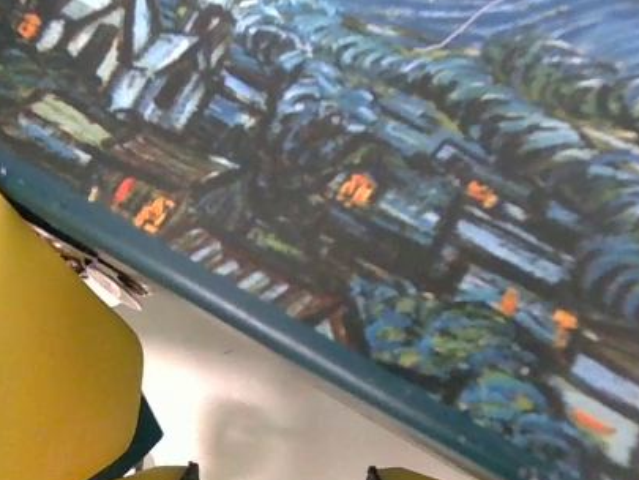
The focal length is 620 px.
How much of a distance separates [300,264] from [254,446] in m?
0.077

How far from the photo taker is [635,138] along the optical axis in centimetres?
6.4

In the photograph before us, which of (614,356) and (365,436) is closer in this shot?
(614,356)

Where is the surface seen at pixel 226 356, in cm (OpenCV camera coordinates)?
(-2.0, 2.5, 13.0)

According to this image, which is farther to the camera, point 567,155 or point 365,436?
point 365,436

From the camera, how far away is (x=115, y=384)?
78mm

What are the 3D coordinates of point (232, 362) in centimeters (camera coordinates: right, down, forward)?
(-1.8, 2.6, 12.9)

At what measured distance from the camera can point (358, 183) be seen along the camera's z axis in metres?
0.062

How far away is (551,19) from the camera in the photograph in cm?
6.8

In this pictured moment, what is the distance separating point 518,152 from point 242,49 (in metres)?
0.030

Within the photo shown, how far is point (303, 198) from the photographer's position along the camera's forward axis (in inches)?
2.41

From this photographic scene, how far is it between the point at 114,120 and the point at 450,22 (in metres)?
0.036

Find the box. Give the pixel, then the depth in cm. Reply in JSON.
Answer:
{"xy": [433, 135], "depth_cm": 6.4}

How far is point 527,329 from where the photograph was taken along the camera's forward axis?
0.059 m

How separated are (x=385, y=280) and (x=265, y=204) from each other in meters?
0.014

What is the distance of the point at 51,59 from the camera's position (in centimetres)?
6.4

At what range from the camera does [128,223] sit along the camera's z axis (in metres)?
0.060
